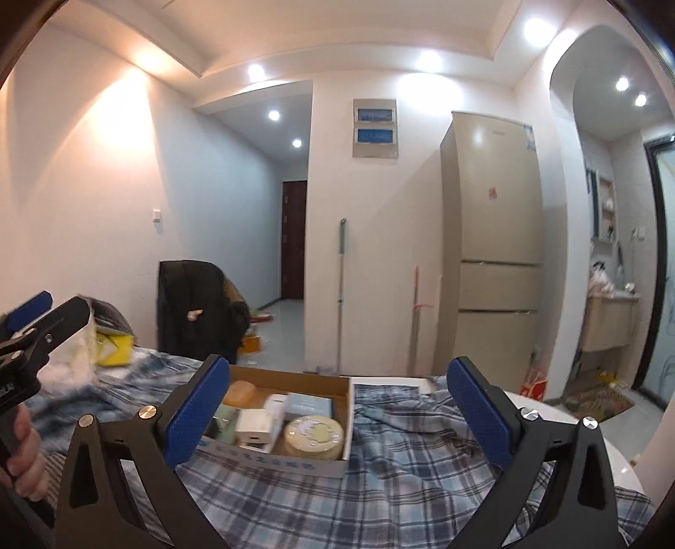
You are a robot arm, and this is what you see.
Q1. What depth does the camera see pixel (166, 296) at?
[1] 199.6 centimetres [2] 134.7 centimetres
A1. [2]

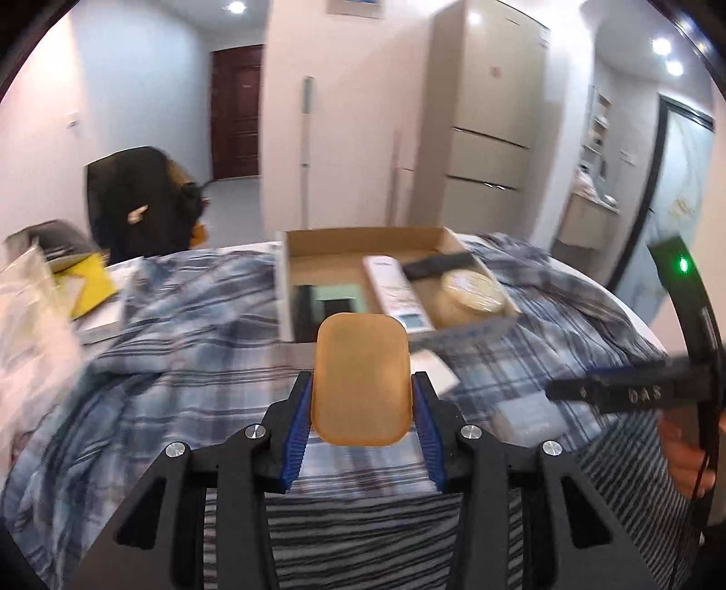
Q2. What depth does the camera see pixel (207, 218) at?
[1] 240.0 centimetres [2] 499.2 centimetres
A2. [1]

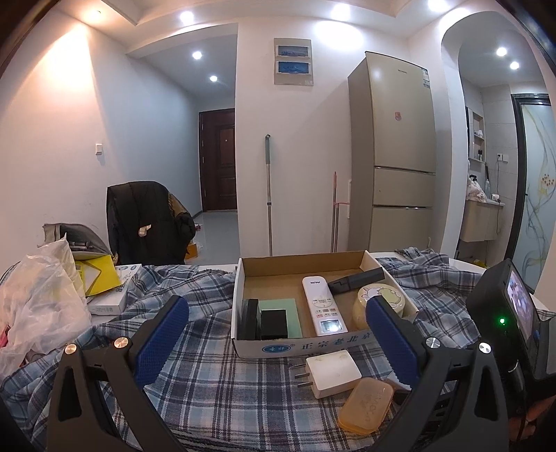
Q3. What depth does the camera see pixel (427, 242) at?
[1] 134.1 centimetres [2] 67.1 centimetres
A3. [1]

